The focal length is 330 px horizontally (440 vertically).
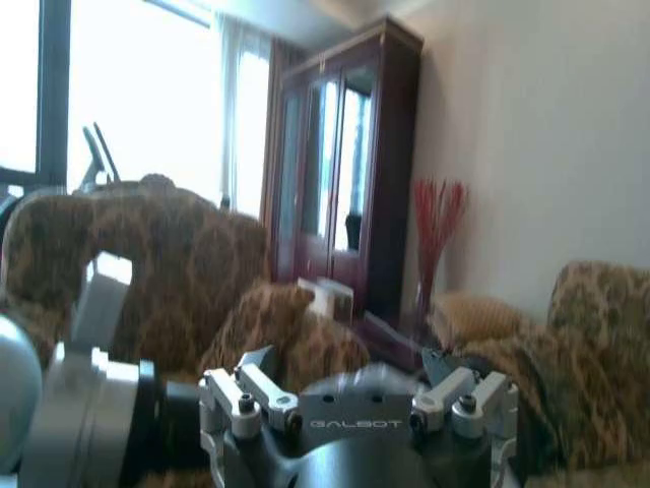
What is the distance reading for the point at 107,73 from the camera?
9.803 feet

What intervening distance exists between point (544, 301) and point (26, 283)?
245.3 centimetres

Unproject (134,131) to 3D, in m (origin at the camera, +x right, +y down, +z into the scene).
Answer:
(-1.852, -0.839, 3.137)

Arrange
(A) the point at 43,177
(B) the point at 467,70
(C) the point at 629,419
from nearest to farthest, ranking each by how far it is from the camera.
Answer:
(C) the point at 629,419 → (B) the point at 467,70 → (A) the point at 43,177

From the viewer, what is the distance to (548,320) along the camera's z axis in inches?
63.27

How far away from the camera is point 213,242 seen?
1.557 m

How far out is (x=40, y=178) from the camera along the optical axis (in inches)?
108.52

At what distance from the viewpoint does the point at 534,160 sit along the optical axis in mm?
2012

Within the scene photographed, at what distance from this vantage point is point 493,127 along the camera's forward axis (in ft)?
7.292

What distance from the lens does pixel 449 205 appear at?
2359 millimetres

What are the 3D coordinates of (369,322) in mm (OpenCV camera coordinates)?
(267, 360, 2151)

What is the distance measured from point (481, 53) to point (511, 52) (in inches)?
8.17

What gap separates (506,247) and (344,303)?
109.8cm

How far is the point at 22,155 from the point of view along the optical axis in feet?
8.903

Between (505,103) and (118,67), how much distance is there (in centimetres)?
327.1

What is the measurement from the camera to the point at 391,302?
2717 mm

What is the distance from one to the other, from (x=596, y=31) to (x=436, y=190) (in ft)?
3.522

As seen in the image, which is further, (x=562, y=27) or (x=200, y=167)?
(x=200, y=167)

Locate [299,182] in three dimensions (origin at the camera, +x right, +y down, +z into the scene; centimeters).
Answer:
(-29.2, -49.9, 331.4)

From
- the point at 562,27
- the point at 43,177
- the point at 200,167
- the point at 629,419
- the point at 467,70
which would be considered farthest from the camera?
the point at 200,167

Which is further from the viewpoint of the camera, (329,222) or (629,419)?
(329,222)

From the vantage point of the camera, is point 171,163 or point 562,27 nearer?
point 562,27

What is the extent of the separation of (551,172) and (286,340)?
172.9 centimetres
